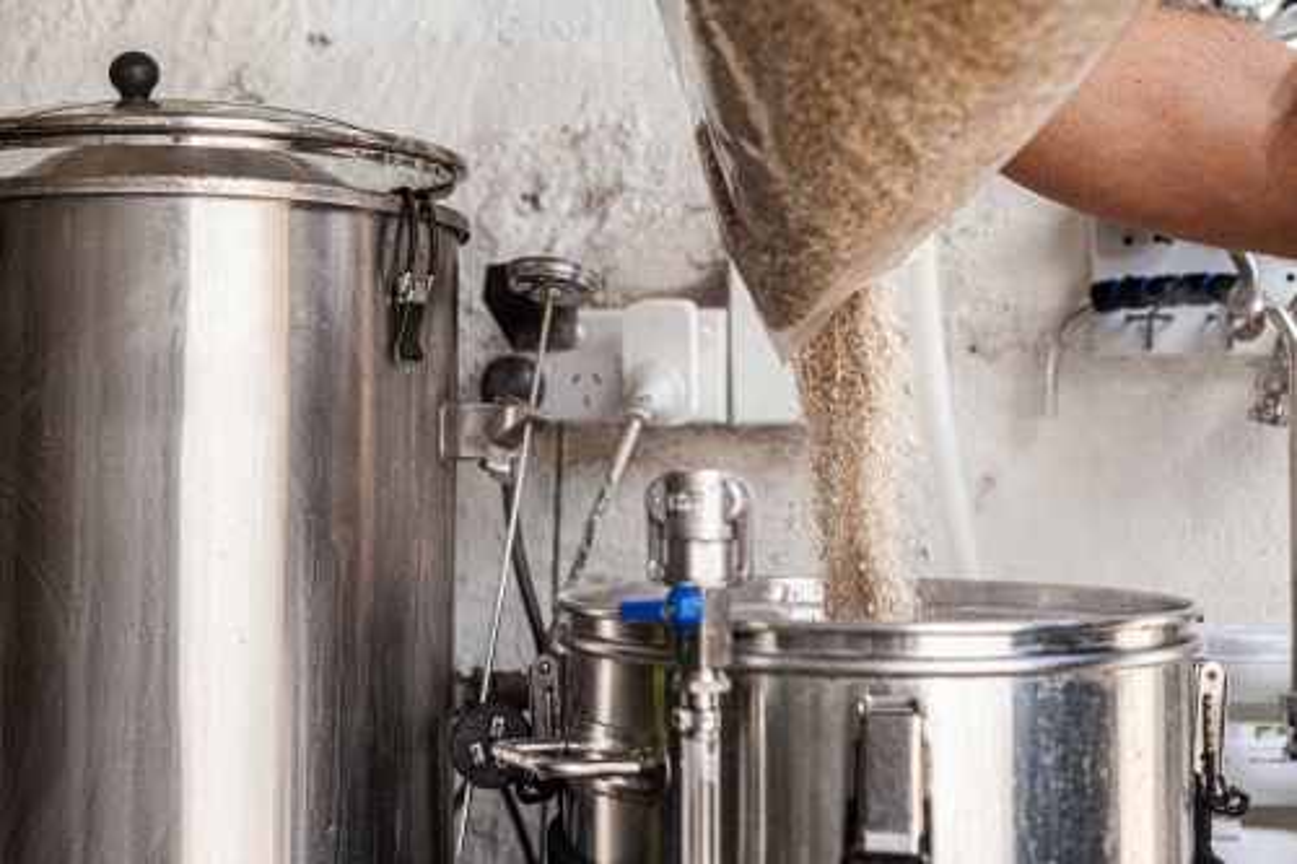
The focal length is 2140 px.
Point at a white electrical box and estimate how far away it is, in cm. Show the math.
Position in the image: (603, 369)
Edges: (546, 377), (727, 361)
Apparent size = sqrt((727 - 546)^2 + (377 - 361)^2) = 182 px
Physical size: about 11.3 cm
Distance from the camera = focal length * physical size / apparent size = 2140 * 11.3 / 182 = 132.9 cm
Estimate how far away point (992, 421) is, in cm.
134.0
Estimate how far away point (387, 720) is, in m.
1.137
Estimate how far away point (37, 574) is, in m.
1.087
